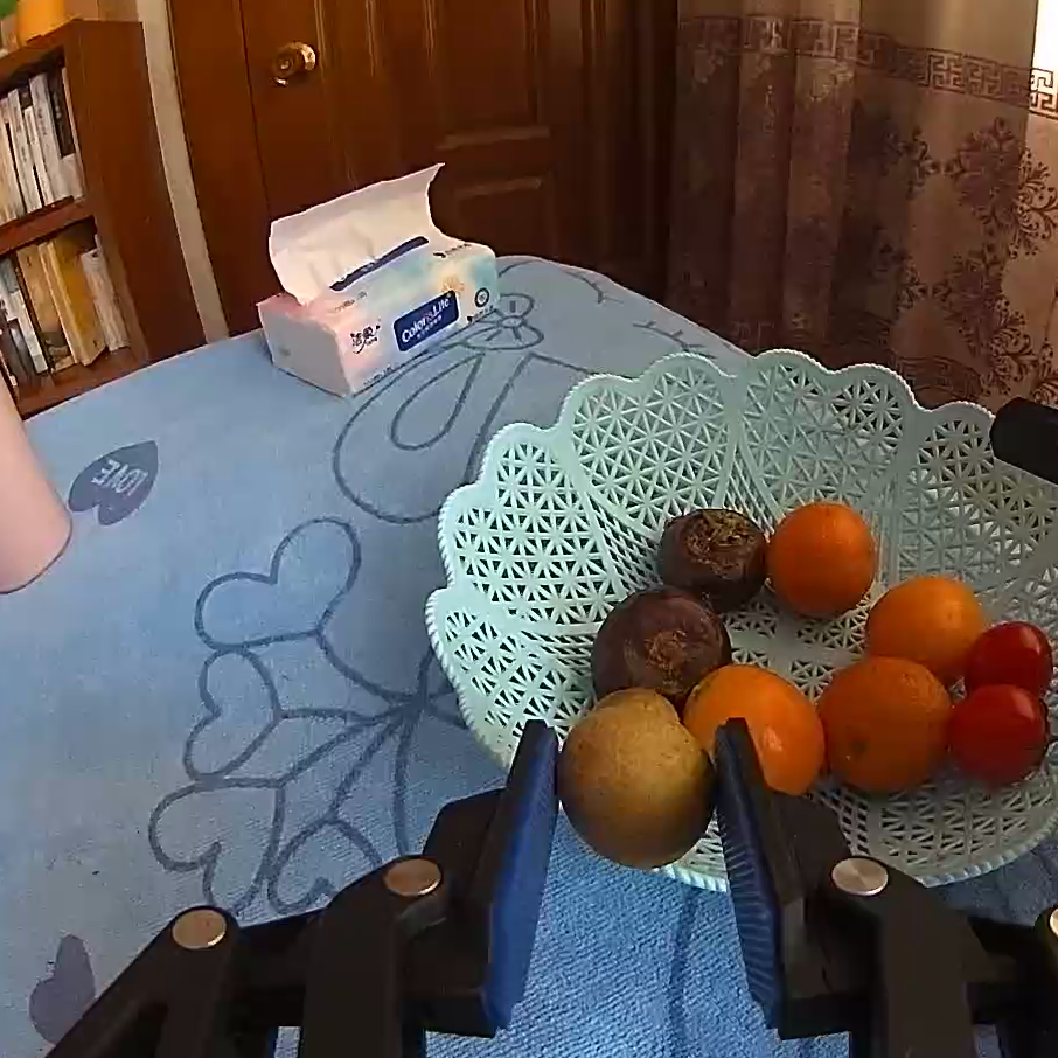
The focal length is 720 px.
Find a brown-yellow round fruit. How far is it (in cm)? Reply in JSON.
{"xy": [635, 778], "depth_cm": 11.1}
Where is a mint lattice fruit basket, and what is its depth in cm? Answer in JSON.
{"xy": [642, 452], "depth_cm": 27.7}
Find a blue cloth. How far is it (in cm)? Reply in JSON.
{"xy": [174, 673], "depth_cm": 22.9}
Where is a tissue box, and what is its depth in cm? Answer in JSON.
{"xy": [380, 312], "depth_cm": 36.4}
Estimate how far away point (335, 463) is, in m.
0.321
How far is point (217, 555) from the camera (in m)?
0.276
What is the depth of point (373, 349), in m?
0.370
